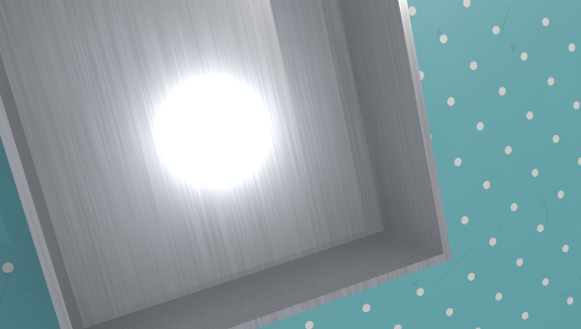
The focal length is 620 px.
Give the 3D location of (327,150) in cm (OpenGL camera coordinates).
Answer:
(1.4, 0.5, -24.2)

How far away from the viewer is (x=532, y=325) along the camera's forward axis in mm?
288

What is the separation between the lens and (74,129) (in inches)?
8.29

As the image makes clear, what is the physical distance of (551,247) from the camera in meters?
0.29

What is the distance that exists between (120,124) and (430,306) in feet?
0.49

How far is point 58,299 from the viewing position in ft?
0.57

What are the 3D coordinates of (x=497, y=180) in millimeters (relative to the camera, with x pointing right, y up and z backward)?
(90, -7, -274)

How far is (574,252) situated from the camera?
11.50 inches

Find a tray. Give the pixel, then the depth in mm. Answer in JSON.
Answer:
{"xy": [204, 135], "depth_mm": 226}

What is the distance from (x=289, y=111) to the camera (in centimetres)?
23.6

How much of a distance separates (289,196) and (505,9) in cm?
12.3

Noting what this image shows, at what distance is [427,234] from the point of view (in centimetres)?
22.1

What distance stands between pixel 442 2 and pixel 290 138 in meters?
0.09

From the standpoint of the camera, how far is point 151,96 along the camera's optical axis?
218mm
